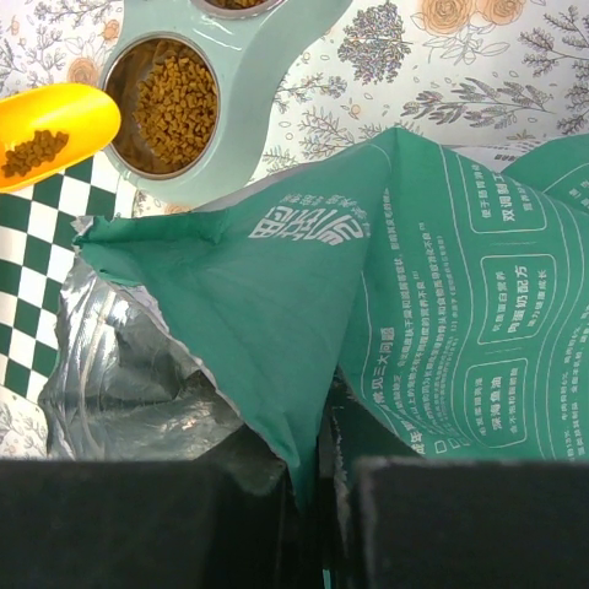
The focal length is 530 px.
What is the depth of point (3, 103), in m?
0.373
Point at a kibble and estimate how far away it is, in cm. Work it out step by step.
Location: (33, 152)
Endpoints: (4, 174), (62, 133)
Apparent span = √((62 - 4)² + (174 - 133)²) = 71 px
Physical span ≈ 5.0 cm
Depth = focal length × physical span / apparent span = 530 × 5.0 / 71 = 37.3 cm
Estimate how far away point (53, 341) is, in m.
0.581
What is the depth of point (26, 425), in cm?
61.2
